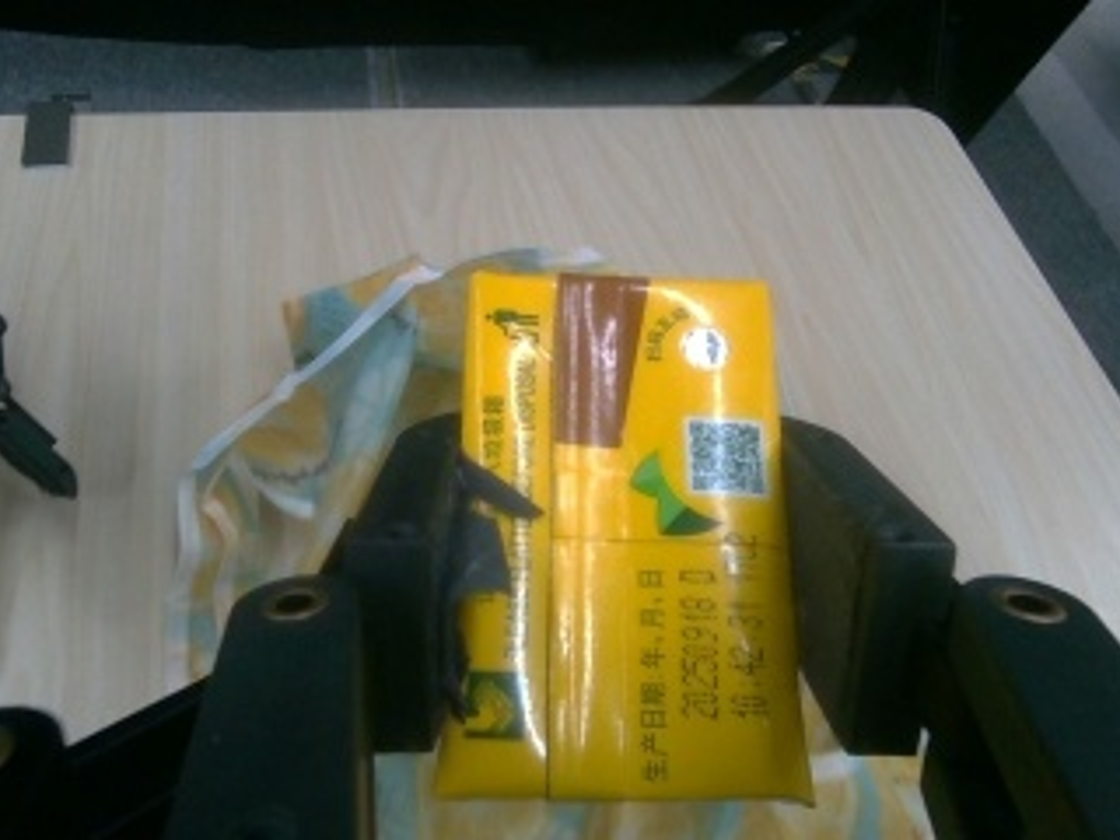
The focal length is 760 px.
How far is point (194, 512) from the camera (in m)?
0.298
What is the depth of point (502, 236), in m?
0.402
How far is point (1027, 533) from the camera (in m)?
0.360
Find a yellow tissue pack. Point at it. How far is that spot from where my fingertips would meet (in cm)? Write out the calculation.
Where the fingertips would meet: pixel (601, 464), depth ≈ 11.2 cm
Yellow tissue pack: pixel (631, 684), depth ≈ 8.4 cm
Forward = object depth − fingertip depth = 8.4 − 11.2 = -2.8 cm
Right of the fingertips ≈ 0.1 cm
Down from the fingertips ≈ 2.3 cm
Straight-line distance = √(forward² + right² + down²) = √((-2.8)² + 0.1² + 2.3²) = 3.6 cm
